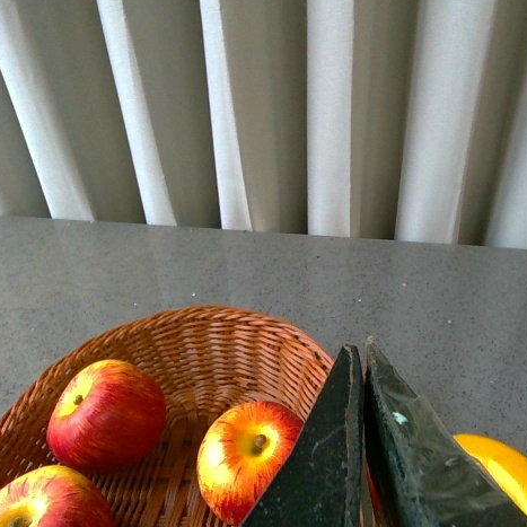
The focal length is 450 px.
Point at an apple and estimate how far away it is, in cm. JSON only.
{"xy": [107, 420], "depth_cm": 28.8}
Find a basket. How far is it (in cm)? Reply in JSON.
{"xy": [216, 358], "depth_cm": 39.6}
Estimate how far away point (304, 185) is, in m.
0.65
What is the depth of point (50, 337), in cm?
46.9
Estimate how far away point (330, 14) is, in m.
0.47
